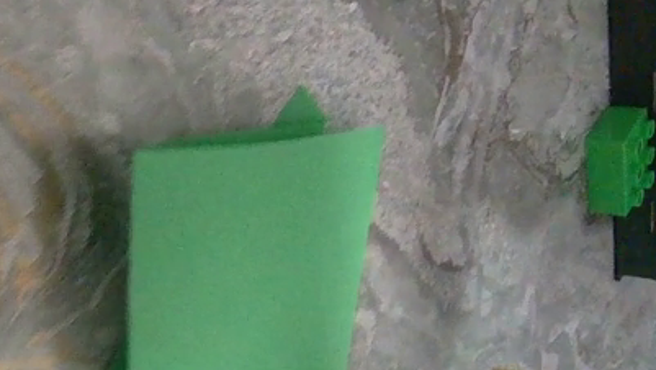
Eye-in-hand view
Query: Can you estimate how long the tiny green block at (620, 153) is? A rough figure will do. Tell me briefly.
Result: Around 6 centimeters long.
Query: Before I do anything, I need to know how wide the tiny green block at (620, 153) is. A rough figure will do. Tell me briefly.
Result: Maybe 3 centimeters.
